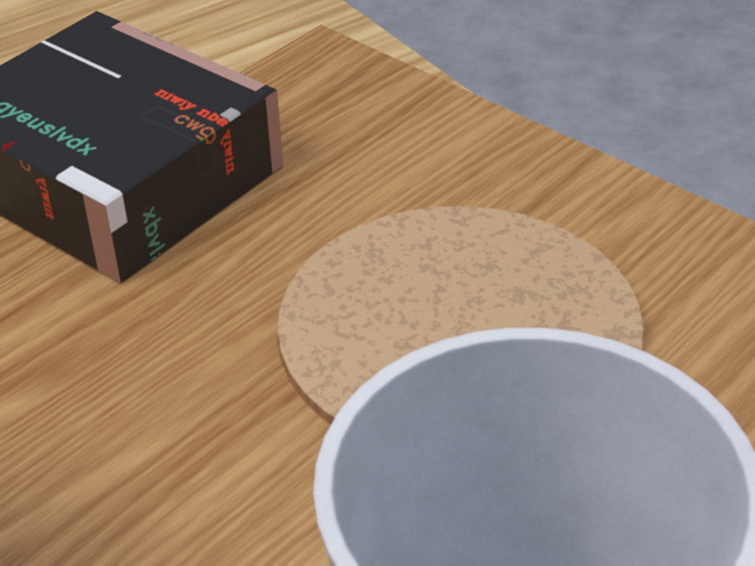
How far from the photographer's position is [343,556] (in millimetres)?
237

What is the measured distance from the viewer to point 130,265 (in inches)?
16.60

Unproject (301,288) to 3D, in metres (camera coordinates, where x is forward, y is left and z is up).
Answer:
(0.413, 0.022, -0.002)

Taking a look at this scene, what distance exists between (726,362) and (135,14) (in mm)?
273

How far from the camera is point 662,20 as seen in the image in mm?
2044

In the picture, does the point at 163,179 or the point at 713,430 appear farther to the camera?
the point at 163,179

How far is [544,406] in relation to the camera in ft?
0.932

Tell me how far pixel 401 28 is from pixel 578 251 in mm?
1661

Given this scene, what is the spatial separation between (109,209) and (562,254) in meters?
0.132

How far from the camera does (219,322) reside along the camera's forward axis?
40.9 centimetres

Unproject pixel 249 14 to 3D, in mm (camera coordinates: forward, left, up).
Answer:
(543, 49, 102)

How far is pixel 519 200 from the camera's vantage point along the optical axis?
448mm

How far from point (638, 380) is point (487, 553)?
0.189ft

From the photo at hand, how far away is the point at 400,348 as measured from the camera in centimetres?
39.3

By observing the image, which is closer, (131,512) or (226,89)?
(131,512)

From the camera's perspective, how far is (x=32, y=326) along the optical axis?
40.9 centimetres
